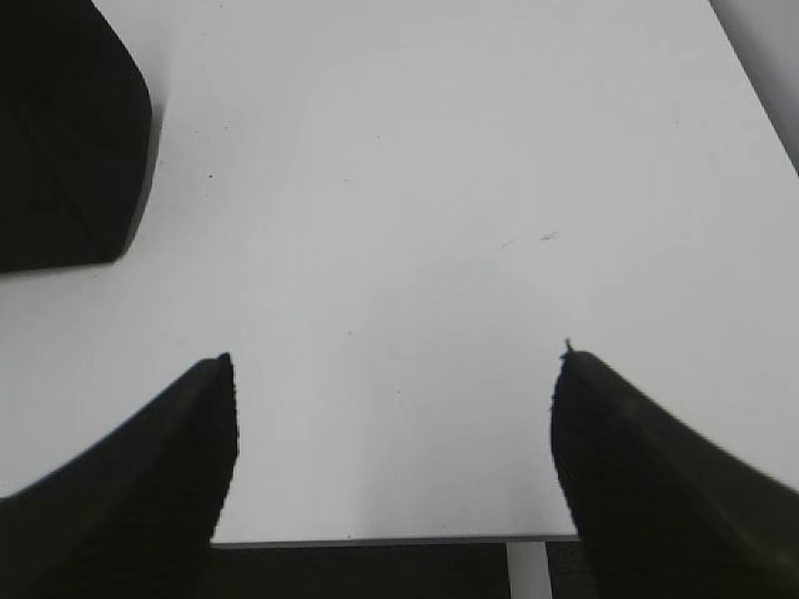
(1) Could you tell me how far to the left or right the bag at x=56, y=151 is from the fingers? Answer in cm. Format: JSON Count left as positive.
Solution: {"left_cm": 18.1}
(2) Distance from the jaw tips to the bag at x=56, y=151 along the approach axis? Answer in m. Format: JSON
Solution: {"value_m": 0.241}
